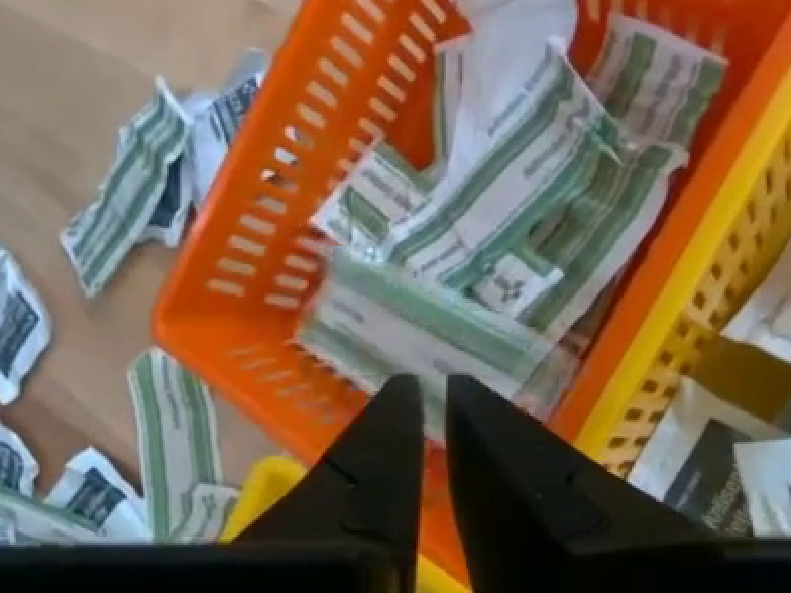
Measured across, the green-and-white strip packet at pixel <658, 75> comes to thirty-one millimetres.
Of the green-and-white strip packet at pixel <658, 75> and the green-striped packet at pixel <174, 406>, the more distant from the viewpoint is the green-striped packet.
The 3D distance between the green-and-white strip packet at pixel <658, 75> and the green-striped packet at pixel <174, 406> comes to one hundred ninety-five millimetres.
